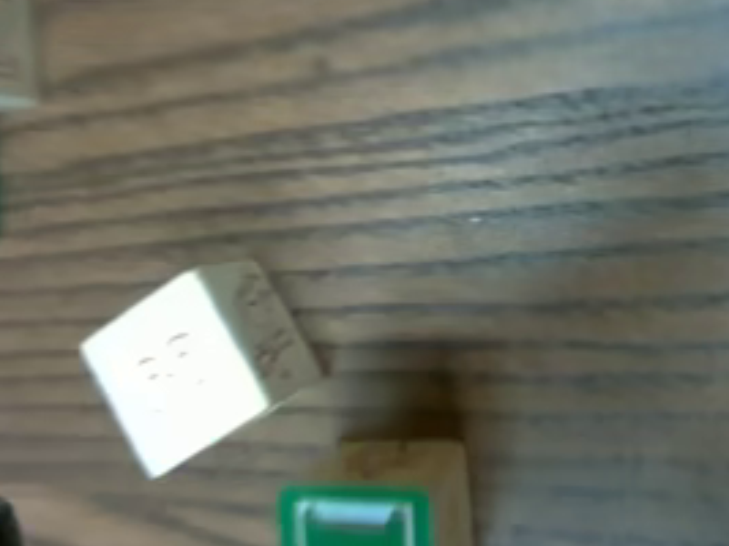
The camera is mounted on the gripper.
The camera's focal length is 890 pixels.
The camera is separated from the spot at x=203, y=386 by 6.7 in.
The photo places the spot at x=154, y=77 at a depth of 7.9 in.
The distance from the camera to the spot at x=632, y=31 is 6.6 in.
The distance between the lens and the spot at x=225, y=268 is 7.1 in.
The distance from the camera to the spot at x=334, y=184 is 7.5 in.
